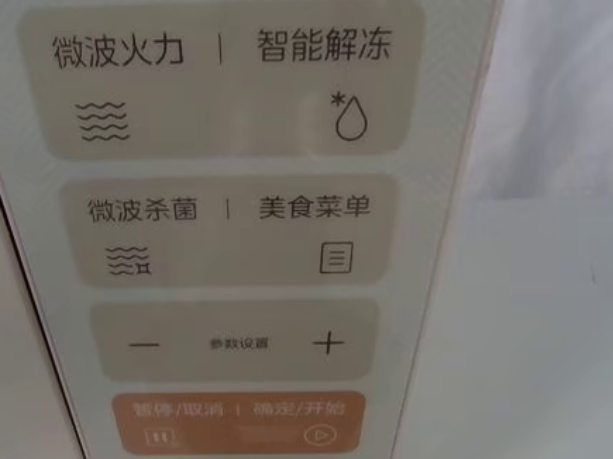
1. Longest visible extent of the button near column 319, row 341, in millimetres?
I make the button near column 319, row 341 about 58 millimetres.
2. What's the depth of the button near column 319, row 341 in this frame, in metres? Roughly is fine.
0.12 metres.
